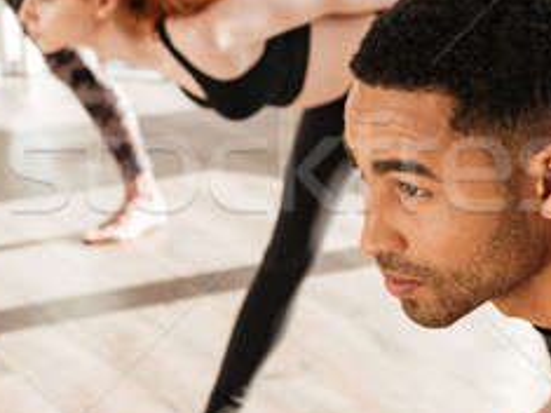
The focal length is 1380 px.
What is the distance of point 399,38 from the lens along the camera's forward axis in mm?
961

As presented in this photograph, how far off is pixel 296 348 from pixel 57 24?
2.71ft

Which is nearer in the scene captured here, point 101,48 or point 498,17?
point 498,17

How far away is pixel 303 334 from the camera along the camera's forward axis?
267cm

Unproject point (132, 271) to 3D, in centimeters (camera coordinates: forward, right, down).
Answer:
(305, -31, 14)

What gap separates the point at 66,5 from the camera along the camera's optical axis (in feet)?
6.85

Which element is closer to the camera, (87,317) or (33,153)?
(87,317)

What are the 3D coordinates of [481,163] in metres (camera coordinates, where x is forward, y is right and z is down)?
(0.95, 0.14, -0.03)

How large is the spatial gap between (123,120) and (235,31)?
1.29 m

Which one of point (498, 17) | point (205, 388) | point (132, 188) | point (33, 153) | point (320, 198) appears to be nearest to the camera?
point (498, 17)

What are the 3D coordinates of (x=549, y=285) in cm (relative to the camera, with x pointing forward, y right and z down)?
(100, 20, 6)

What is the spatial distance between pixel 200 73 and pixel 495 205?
109 centimetres

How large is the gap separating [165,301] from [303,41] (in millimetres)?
998

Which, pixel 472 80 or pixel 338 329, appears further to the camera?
pixel 338 329

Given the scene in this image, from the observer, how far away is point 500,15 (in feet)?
3.05

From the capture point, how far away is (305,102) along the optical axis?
2.05 m

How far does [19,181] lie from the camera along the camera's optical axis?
146 inches

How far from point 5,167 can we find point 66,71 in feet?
2.48

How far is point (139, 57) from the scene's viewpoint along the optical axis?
2.09 m

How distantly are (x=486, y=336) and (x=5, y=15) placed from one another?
8.76ft

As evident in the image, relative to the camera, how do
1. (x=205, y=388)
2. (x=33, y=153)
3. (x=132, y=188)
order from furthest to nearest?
(x=33, y=153)
(x=132, y=188)
(x=205, y=388)

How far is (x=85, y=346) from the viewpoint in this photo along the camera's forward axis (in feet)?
8.75

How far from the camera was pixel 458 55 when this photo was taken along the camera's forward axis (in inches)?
36.8
